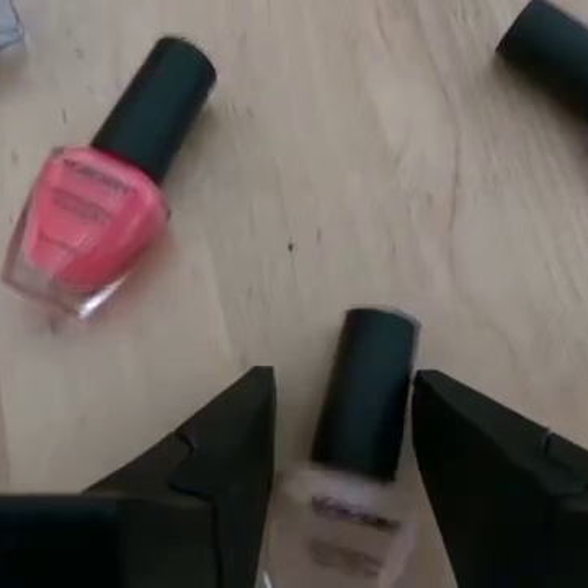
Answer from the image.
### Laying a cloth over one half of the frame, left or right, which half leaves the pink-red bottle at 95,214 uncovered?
Right.

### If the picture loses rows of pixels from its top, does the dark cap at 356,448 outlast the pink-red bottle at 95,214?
Yes.

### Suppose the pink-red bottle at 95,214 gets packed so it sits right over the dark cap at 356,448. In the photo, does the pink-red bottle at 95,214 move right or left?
Right.

